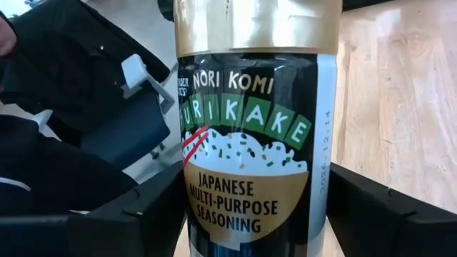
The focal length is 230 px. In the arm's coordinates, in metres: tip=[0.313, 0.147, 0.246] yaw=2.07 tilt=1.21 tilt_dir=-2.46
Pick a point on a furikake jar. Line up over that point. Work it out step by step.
Furikake jar: pixel (253, 135)
Where the gripper would land: (251, 169)
Gap right in the image ≈ 0.015 m
Gap up in the image ≈ -0.019 m, after correcting for the viewing angle (in raw pixels, the point is above the landing spot)
Image right, in the arm's axes = (cos(yaw), sin(yaw)) = (cos(2.07), sin(2.07)) = (-0.479, 0.878)
Image up, in the arm's axes = (-sin(yaw), cos(yaw)) = (-0.878, -0.479)
Move = gap right · image right + gap up · image up = 0.015 · (-0.479, 0.878) + (-0.019) · (-0.878, -0.479) = (0.009, 0.022) m
Goal = tip + move = (0.313, 0.147) + (0.009, 0.022) = (0.322, 0.169) m
Length of the move = √(0.009² + 0.022²) = 0.024 m
Lined up already (within 0.02 m)? 0.024 ≥ 0.02, so no
